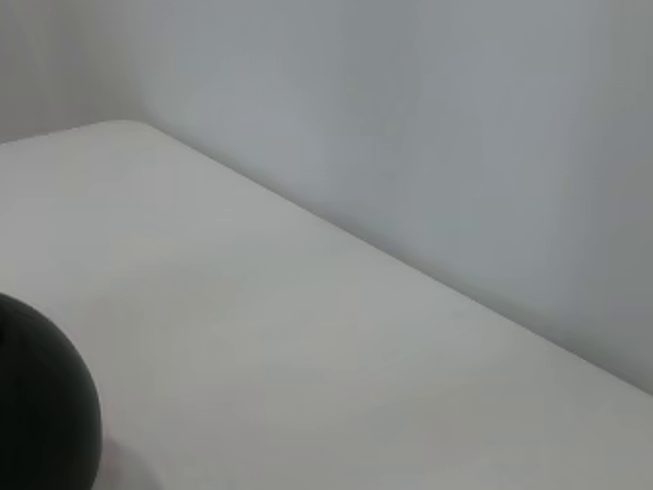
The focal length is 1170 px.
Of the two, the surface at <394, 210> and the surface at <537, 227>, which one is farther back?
surface at <394, 210>
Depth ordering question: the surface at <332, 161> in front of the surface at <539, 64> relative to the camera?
No
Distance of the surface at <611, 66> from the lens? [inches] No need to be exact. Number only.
18
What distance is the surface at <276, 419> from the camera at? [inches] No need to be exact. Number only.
19
